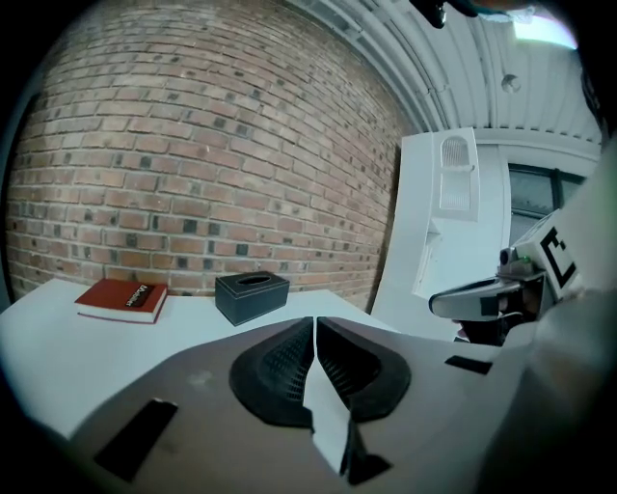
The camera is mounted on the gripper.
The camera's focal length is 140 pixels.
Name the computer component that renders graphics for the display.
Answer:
The GPU (graphics processing unit)
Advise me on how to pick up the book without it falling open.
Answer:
Grip both covers together, firmly.
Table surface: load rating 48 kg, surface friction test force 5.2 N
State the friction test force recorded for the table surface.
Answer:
5.2 N
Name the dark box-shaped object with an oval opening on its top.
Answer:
A tissue box
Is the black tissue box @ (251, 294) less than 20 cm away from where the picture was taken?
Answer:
No
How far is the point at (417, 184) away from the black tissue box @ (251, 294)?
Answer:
Approx. 111.6 cm
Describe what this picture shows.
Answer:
A wide-angle view past a gripper's dark fingers shows a white table with a couple of objects on it in front of a brick wall.
